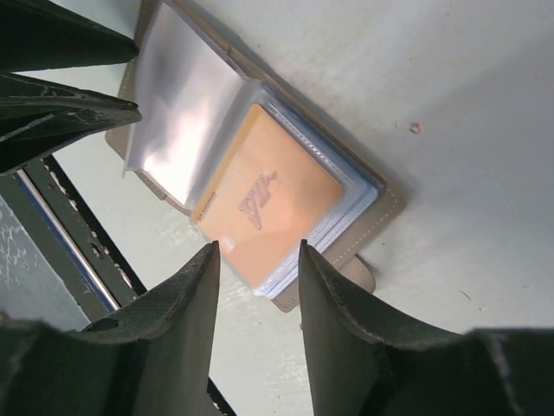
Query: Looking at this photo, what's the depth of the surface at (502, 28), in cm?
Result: 11.7 cm
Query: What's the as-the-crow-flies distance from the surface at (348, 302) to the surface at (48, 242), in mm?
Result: 366 mm
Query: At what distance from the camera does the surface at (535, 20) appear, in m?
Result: 0.112 m
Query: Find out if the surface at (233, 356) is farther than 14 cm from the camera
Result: yes
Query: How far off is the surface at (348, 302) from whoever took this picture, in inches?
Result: 3.5 in
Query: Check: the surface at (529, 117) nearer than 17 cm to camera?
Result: yes
